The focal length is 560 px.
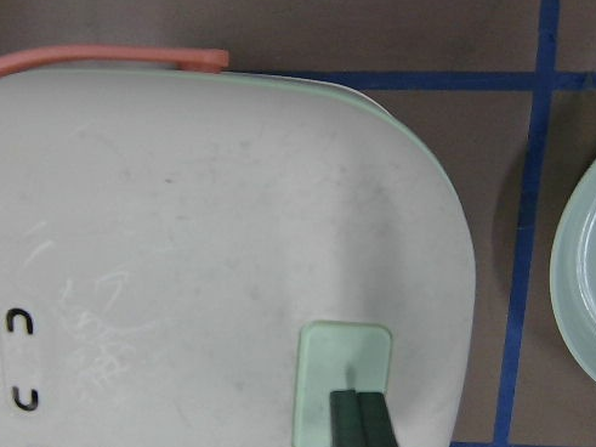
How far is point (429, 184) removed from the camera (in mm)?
155

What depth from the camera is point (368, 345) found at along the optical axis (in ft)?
0.516

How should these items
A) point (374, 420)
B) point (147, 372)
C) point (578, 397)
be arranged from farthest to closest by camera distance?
1. point (578, 397)
2. point (147, 372)
3. point (374, 420)

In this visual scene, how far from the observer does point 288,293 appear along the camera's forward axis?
155 mm

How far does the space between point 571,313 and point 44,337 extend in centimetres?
27.8

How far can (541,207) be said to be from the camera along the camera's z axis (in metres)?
0.325

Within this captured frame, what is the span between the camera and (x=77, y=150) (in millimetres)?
152

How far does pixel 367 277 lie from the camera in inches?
6.02

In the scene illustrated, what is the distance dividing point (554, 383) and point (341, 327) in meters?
0.261

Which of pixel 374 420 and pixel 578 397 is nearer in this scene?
pixel 374 420

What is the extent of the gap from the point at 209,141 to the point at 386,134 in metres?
0.048

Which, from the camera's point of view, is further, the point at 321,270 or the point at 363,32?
the point at 363,32

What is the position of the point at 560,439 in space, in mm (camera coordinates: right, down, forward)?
(172, 142, 366)

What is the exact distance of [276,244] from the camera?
152 mm

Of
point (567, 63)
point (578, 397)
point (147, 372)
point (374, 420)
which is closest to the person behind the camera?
point (374, 420)

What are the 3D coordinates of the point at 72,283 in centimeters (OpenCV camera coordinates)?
(-6.3, 1.7, 15.9)

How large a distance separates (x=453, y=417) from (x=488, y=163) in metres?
0.187

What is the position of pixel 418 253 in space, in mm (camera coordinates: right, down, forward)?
(33, 8, 153)

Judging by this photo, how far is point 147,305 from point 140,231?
21 millimetres

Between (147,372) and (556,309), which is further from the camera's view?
(556,309)

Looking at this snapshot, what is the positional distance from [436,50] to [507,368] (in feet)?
0.662

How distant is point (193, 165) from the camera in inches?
5.91

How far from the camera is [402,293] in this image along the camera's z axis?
155 millimetres
